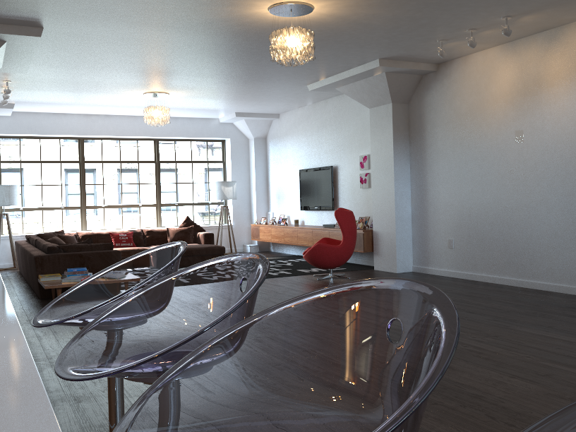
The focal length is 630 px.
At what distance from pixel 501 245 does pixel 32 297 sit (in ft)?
19.6

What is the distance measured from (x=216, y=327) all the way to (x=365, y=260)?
9481 millimetres

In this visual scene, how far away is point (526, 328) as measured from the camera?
5261mm

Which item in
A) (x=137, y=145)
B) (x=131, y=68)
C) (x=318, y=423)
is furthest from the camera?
(x=137, y=145)

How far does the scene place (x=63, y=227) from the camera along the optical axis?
42.1 feet

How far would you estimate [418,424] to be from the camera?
755mm

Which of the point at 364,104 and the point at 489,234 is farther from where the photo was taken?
the point at 364,104

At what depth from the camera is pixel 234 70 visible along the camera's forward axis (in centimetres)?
879

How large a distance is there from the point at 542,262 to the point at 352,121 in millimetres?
4568

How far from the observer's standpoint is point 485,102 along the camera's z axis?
26.2 ft

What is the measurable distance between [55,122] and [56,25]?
21.0 ft

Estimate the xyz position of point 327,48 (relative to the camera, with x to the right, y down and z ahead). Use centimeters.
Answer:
(49, -206, 765)

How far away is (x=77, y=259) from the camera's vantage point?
315 inches

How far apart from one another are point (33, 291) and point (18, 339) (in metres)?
7.79

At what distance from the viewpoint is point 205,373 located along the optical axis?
106 centimetres

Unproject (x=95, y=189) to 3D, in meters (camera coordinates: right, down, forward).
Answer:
(-3.99, -0.55, 13.06)

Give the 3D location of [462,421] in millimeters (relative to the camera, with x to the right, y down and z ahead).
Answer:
(882, 1038, 3164)

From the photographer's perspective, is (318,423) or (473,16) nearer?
(318,423)

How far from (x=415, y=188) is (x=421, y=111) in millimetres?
1141

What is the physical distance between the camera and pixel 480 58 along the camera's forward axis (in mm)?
8021

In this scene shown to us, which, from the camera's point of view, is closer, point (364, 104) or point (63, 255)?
point (63, 255)

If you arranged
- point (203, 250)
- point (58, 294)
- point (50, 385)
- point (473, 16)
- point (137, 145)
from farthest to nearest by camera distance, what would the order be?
point (137, 145)
point (203, 250)
point (58, 294)
point (473, 16)
point (50, 385)

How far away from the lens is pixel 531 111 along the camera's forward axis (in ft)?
24.0
